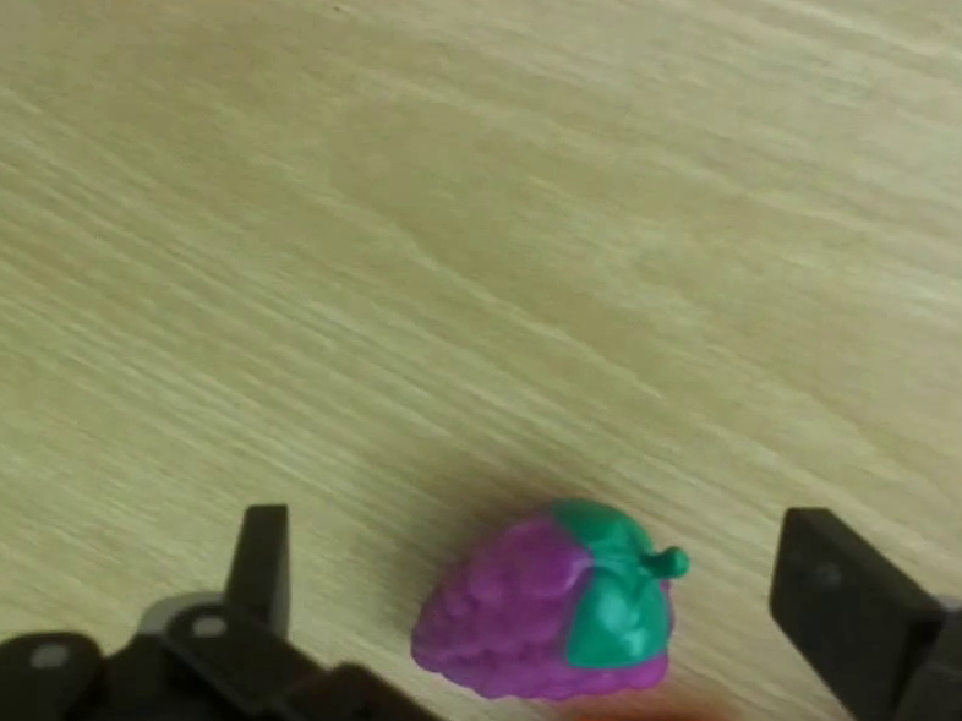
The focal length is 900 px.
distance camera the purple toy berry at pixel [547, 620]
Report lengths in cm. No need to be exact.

20 centimetres

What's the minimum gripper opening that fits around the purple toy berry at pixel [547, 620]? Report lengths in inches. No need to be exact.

2 inches

